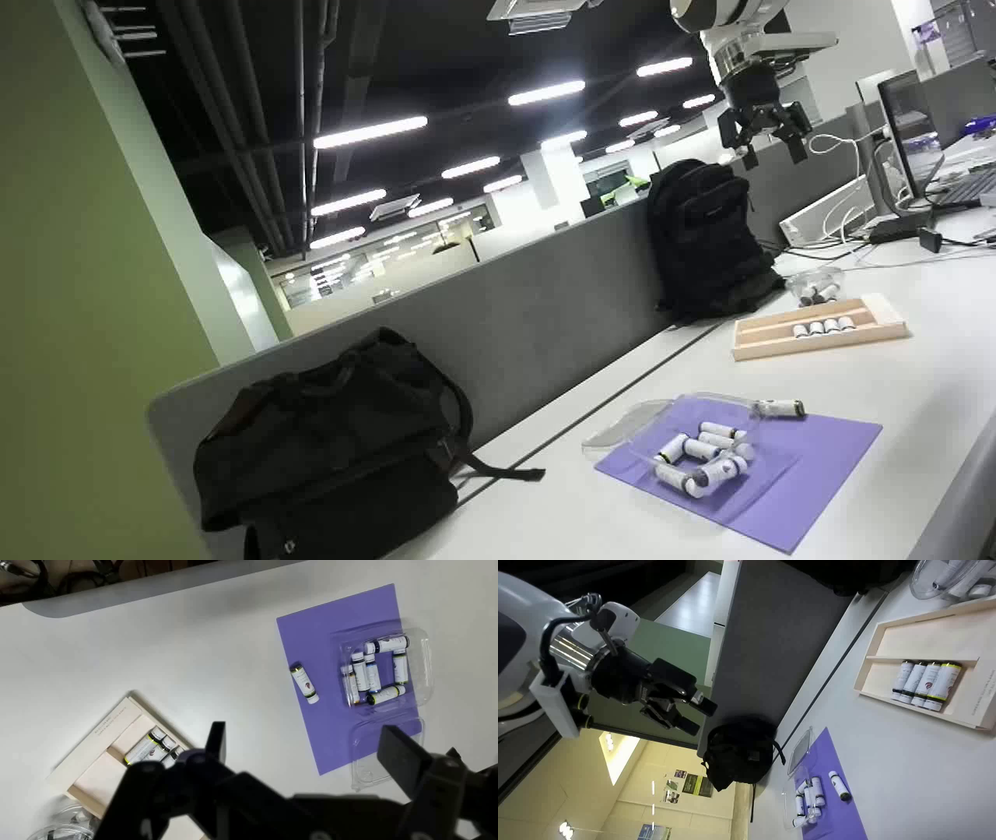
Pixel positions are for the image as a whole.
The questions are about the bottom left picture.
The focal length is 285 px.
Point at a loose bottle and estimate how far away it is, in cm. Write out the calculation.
Position in the image: (304, 682)
Edge pixels: (293, 664), (314, 703)
Apparent size = √((314 - 293)² + (703 - 664)²) = 44 px
Physical size ≈ 8.6 cm
Distance = focal length × physical size / apparent size = 285 × 8.6 / 44 = 55.7 cm
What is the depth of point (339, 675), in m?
0.569
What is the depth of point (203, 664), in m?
0.502
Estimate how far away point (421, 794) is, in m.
0.090
